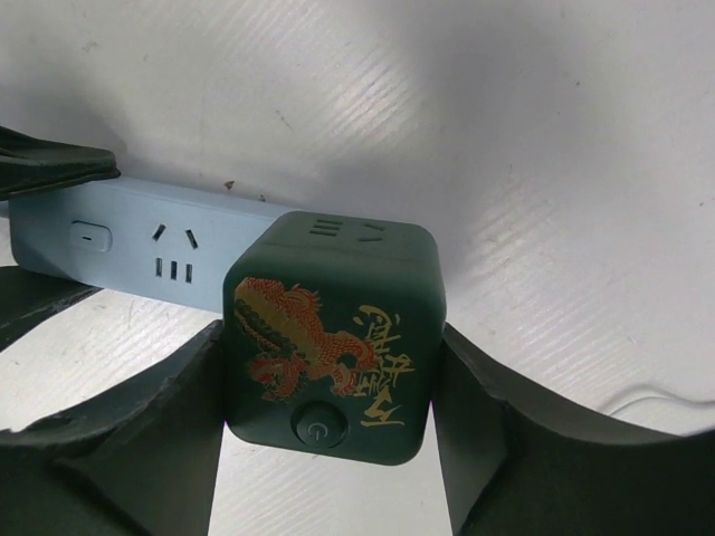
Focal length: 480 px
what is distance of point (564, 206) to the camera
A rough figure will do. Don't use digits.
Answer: One hundred eighty-nine millimetres.
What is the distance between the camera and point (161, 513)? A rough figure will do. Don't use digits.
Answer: Eighty-one millimetres.
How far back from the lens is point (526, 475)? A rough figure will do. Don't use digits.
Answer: Seventy-one millimetres.
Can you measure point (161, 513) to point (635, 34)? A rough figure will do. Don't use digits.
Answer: One hundred ninety-eight millimetres.
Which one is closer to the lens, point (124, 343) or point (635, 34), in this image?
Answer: Point (635, 34).
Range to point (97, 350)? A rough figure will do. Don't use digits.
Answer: Two hundred thirty-six millimetres.
